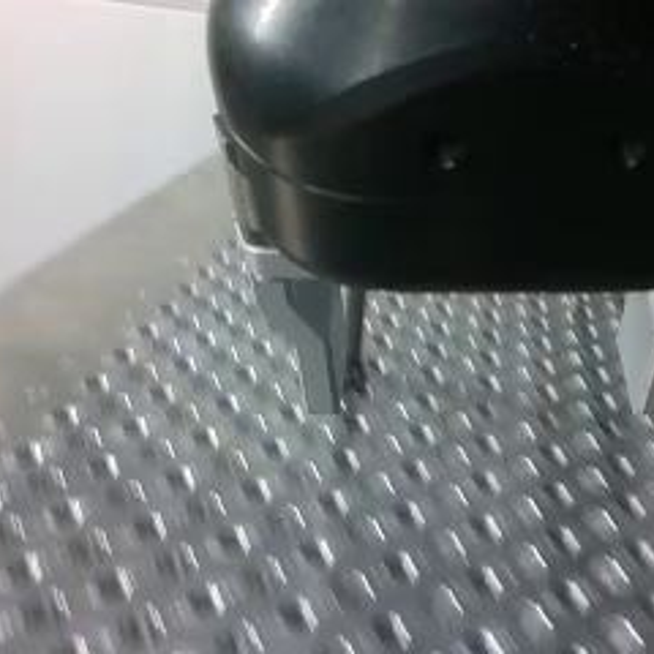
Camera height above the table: 0.131 m
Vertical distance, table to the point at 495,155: 0.114 m
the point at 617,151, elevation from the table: 0.116 m
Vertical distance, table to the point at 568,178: 0.113 m
